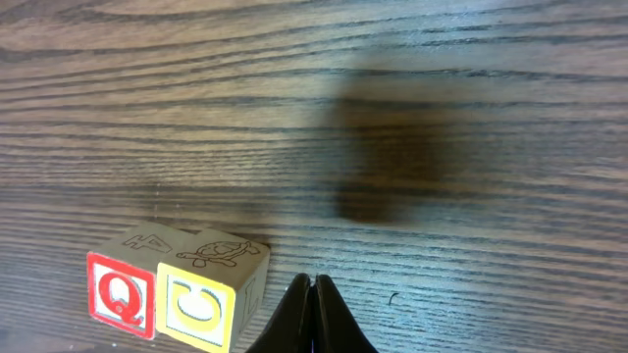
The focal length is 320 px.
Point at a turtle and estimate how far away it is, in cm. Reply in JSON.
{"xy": [219, 251], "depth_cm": 12.0}
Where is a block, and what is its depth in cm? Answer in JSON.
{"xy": [123, 263], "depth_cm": 11.4}
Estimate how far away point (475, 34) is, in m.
0.094
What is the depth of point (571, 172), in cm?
9.6
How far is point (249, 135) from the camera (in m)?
0.120
